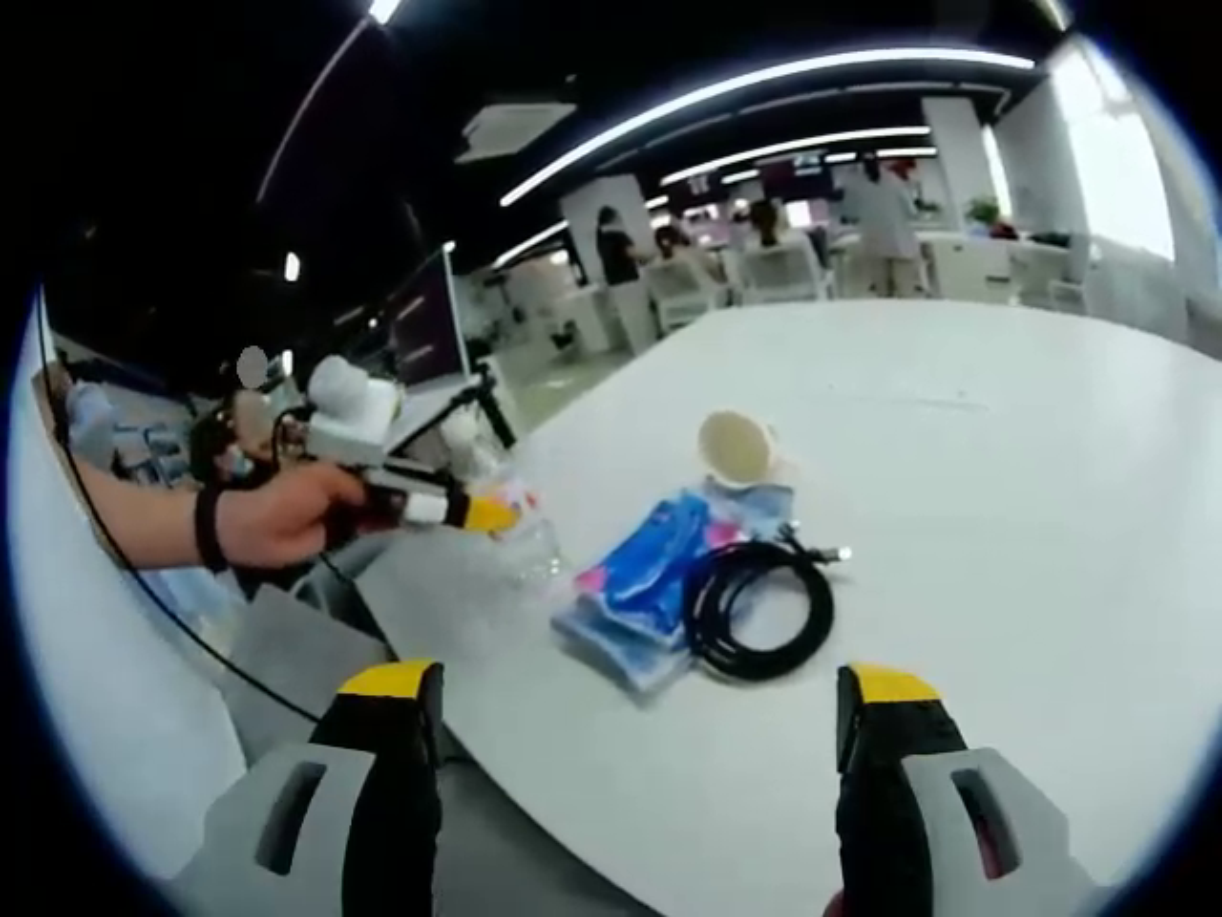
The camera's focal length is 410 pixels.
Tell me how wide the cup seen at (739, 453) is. 7.9 centimetres
